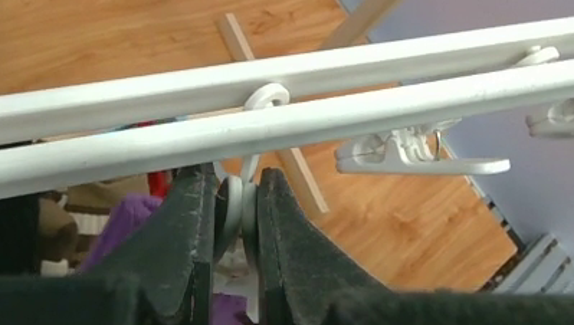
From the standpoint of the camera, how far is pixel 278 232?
100 mm

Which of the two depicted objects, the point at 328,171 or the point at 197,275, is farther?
the point at 328,171

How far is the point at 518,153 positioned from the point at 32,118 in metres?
0.875

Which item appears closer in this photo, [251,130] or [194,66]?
[251,130]

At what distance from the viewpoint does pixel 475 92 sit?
140 millimetres

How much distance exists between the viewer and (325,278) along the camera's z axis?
3.26 inches

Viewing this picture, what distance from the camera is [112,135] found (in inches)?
4.61

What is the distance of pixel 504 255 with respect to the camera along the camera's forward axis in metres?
0.858

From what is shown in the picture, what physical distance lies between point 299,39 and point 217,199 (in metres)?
0.737

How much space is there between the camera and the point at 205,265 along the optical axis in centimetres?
8.8

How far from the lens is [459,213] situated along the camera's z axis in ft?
2.779

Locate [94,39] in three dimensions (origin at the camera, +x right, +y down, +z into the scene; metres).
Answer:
(-0.214, -0.136, 0.664)

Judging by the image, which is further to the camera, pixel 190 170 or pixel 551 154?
pixel 551 154

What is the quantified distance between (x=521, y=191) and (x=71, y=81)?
0.650 metres

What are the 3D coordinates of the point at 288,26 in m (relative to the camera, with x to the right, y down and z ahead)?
(0.000, -0.186, 0.838)

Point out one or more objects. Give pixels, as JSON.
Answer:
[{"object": "white clip", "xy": [238, 210]}]

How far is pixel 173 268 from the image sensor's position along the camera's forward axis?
8.4 cm
